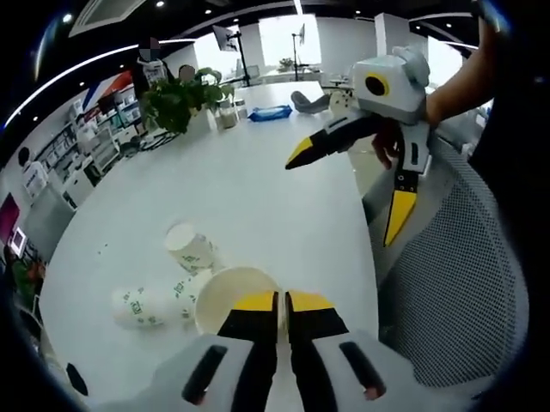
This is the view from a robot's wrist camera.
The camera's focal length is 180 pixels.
If I'm looking through this camera, how far away is the surface at column 151, row 204? (Unit: cm) -> Roughly 39.7 cm.
Camera-to-surface at column 302, row 150 range? (Unit: cm) -> 22.4 cm, roughly.
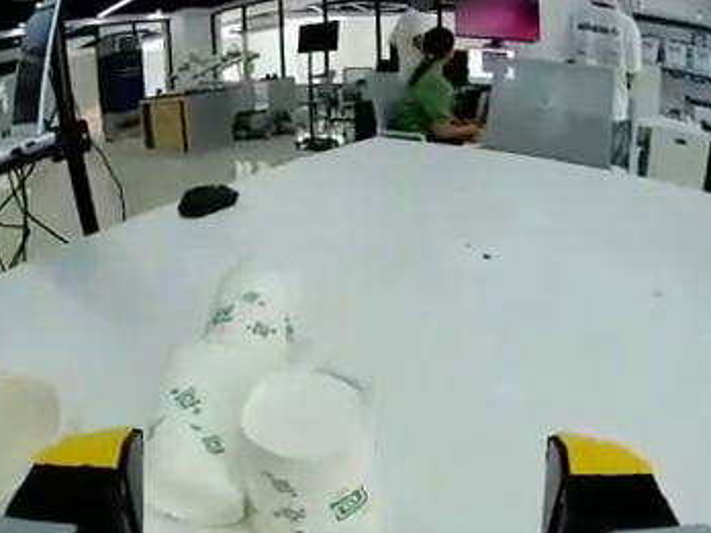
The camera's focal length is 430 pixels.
If I'm looking through this camera, how far away is the surface at column 695, row 182? (Unit: cm) -> Roughly 199.2 cm.
Camera-to-surface at column 86, row 11 range? (Unit: cm) -> 447.3 cm, roughly.
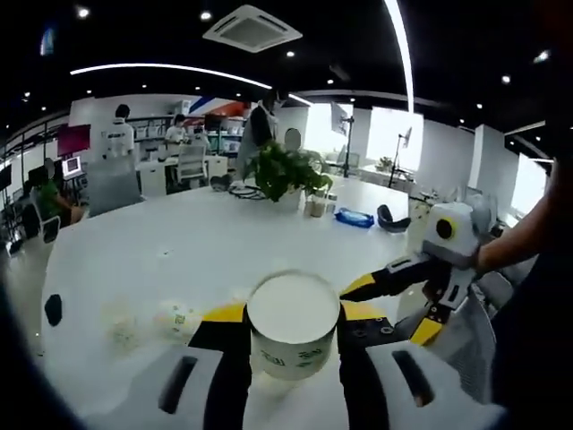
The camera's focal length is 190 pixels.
If I'm looking through this camera, how far away is the surface at column 363, row 249? (Unit: cm) -> Roughly 61.6 cm.
Camera-to-surface at column 147, row 224 range? (Unit: cm) -> 61.1 cm, roughly.
